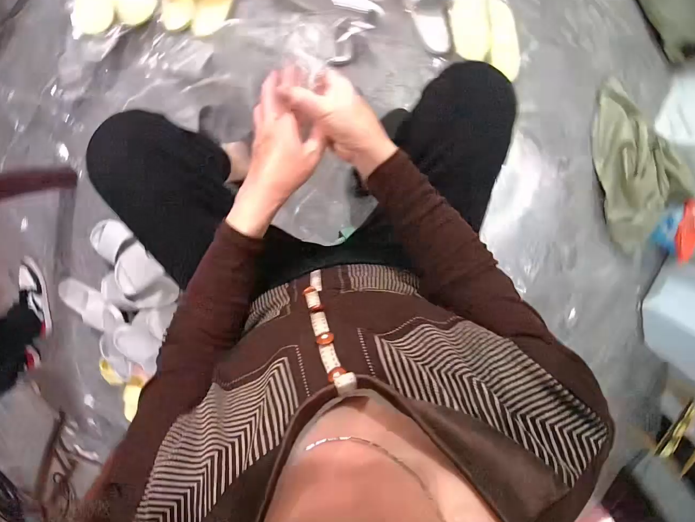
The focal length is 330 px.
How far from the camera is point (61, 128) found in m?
0.643

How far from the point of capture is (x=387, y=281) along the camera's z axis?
375 millimetres

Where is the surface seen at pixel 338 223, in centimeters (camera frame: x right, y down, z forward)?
(-2.3, -9.4, 82.6)

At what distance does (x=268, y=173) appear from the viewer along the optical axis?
1.026ft

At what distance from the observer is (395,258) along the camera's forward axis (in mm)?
379

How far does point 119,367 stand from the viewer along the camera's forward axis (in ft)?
2.667

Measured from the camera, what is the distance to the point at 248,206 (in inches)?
12.67

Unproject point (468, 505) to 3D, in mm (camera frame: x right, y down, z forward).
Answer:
(69, 126, 130)

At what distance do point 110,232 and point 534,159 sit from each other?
3.924 ft

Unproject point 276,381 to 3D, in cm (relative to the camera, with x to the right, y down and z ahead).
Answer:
(-5.1, 9.0, 23.0)

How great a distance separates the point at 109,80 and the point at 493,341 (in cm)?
102.0

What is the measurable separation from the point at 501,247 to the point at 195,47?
936 mm

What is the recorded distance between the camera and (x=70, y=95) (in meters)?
0.605

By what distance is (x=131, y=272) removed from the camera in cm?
70.6

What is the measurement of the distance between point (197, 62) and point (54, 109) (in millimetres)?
487

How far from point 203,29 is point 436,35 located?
62.2 cm

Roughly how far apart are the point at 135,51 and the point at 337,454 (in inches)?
38.89

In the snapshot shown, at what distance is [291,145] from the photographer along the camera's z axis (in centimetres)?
31.5
